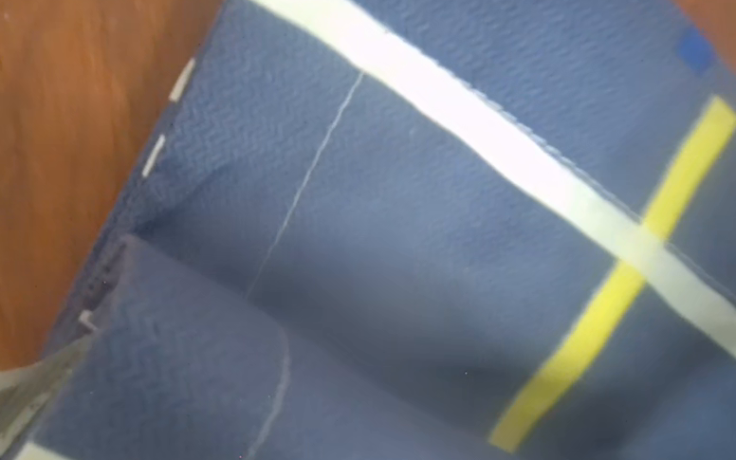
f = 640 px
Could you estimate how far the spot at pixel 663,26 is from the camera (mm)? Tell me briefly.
The distance from the camera to the spot at pixel 663,26 is 163mm.
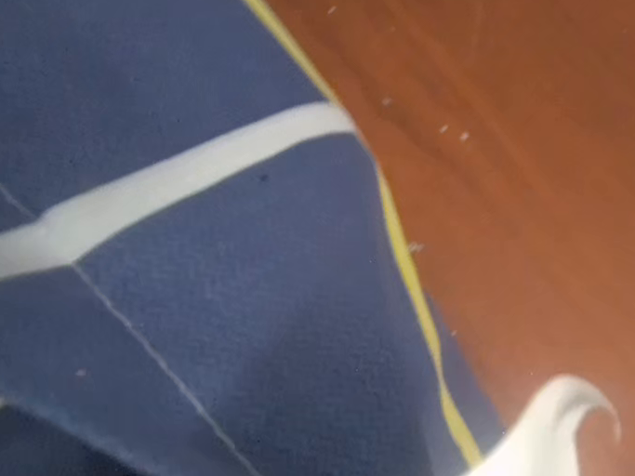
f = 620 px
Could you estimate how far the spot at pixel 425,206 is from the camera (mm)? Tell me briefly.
The distance from the camera to the spot at pixel 425,206 is 222mm.
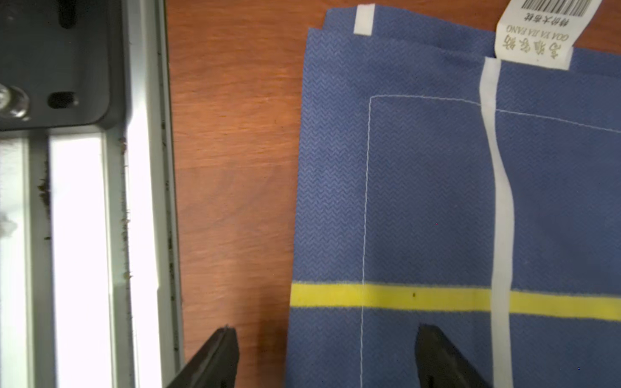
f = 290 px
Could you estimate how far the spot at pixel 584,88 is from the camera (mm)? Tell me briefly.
The distance from the camera to the spot at pixel 584,88 is 128mm.
